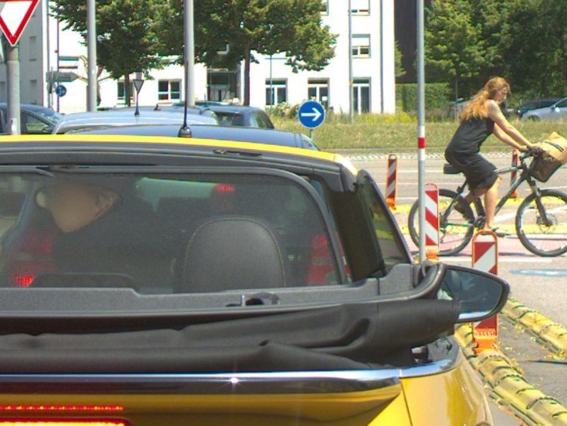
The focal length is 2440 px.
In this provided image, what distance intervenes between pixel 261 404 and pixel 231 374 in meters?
0.08

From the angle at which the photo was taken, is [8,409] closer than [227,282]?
Yes

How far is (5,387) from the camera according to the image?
363cm

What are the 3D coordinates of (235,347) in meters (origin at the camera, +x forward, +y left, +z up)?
(3.74, 0.07, -0.20)

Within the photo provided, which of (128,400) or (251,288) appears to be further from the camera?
(251,288)

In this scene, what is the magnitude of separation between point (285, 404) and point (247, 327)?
993 millimetres

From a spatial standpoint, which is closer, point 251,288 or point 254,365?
point 254,365

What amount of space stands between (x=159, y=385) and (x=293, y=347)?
0.73 ft

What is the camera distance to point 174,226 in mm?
4645

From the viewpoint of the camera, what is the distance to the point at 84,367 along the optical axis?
364 centimetres

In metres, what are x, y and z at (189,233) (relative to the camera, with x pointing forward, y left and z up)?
(4.64, 0.18, -0.04)

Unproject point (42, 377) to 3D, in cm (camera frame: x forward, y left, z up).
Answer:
(363, 36, -24)

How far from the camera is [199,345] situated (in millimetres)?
3743

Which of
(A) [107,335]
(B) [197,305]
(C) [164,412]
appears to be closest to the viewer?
(C) [164,412]

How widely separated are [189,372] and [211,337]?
0.77 feet

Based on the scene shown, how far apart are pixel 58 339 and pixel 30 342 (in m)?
0.05

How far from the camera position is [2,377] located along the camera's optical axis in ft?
12.0

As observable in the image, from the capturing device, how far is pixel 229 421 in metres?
3.39

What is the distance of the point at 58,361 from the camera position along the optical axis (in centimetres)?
371

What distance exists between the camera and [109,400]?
3.63 m

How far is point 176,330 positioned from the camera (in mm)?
3822

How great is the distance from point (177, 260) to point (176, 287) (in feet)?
0.17

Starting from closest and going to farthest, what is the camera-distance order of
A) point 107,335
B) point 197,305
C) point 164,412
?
point 164,412 → point 107,335 → point 197,305
